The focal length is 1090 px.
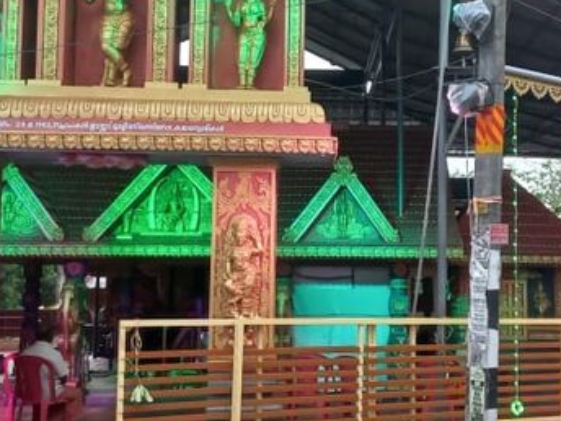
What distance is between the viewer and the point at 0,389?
16.8 meters

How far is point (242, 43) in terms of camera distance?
475 inches

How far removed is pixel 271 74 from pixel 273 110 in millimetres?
626

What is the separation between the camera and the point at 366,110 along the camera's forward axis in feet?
87.1

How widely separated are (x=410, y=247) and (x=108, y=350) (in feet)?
23.4

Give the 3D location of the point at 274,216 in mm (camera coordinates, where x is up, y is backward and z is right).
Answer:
(-59, -11771, -54)

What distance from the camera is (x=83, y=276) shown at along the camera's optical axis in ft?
66.8

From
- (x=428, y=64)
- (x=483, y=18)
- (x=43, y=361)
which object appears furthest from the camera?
(x=428, y=64)

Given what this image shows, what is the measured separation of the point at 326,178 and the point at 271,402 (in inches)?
325

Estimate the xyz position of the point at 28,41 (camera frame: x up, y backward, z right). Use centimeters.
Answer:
(185, -1220, -274)

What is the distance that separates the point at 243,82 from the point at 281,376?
10.6 feet

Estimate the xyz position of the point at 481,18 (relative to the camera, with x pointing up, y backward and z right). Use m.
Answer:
(1.80, -10.07, 1.89)

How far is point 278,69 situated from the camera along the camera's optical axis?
12.1 m

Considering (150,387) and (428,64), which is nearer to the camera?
(150,387)

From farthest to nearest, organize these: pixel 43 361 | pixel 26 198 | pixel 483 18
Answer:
pixel 26 198 → pixel 43 361 → pixel 483 18

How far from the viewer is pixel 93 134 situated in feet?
37.6

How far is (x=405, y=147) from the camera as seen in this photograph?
817 inches

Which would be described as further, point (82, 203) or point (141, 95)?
point (82, 203)

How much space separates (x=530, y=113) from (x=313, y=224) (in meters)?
11.3

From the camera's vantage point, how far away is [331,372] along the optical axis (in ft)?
36.8

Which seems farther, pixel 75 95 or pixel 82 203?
pixel 82 203

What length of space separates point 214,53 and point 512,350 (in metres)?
4.68

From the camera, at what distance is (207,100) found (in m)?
11.7
